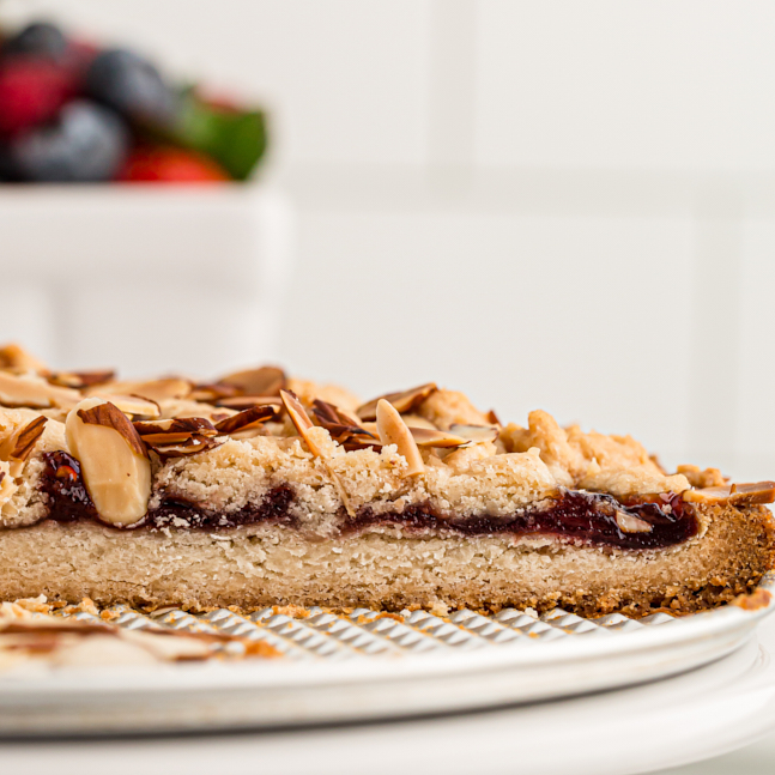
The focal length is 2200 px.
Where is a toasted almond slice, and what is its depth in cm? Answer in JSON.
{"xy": [111, 462], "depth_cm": 25.5}
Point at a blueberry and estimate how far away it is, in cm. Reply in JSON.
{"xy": [71, 146], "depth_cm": 36.9}
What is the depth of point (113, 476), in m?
0.26
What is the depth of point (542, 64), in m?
0.49
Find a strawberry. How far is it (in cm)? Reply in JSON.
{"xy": [170, 167], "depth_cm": 38.1}
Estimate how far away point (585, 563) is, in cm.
25.8
